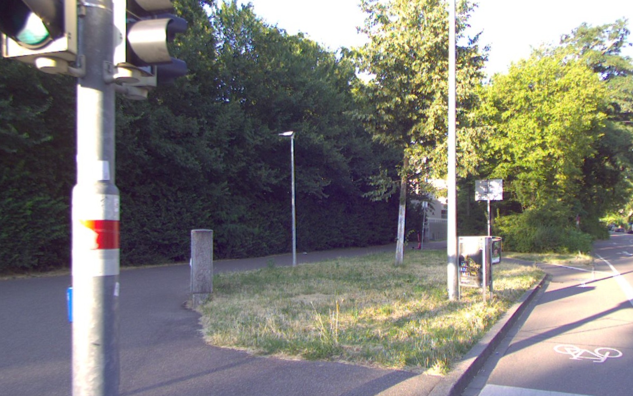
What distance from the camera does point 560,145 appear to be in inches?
1233

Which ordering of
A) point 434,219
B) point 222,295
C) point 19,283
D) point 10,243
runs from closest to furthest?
point 222,295 → point 19,283 → point 10,243 → point 434,219

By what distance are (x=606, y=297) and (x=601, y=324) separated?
3.68 m

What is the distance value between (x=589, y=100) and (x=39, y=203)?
88.4 feet

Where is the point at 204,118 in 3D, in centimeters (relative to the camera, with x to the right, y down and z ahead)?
(-434, -295, 2057)

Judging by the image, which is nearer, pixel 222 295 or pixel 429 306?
pixel 429 306

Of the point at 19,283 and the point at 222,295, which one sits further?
the point at 19,283

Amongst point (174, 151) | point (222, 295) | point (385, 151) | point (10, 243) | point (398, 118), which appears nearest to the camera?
point (222, 295)

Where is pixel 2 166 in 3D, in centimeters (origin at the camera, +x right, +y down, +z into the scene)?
(-827, -78, 1399)

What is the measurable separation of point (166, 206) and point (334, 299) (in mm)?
11985

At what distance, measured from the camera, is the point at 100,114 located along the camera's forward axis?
46.7 feet

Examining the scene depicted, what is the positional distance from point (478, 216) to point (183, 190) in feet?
84.2

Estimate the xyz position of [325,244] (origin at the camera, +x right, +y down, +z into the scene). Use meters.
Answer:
(0.52, 2.66, 30.68)

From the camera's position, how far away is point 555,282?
14775 millimetres

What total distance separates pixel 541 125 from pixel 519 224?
6.42 metres

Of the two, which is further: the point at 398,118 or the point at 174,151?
the point at 174,151

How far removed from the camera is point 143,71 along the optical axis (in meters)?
3.03

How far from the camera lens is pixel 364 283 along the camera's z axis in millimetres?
11131

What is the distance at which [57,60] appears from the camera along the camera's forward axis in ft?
9.08

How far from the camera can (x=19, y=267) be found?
52.0ft

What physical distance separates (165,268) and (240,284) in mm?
6236

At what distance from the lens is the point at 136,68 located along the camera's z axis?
2.89 meters

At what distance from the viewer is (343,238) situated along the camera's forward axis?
32460 millimetres
